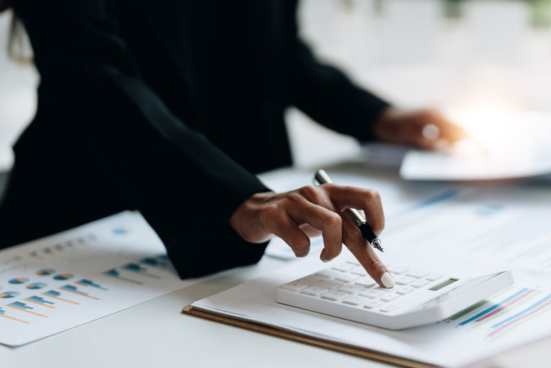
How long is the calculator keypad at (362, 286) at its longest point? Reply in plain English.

About 12.6 centimeters.

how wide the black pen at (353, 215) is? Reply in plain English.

Approximately 1.0 centimeters.

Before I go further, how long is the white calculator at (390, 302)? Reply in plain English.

About 17.8 centimeters, I think.

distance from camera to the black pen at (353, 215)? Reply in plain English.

77.6 centimeters from the camera.

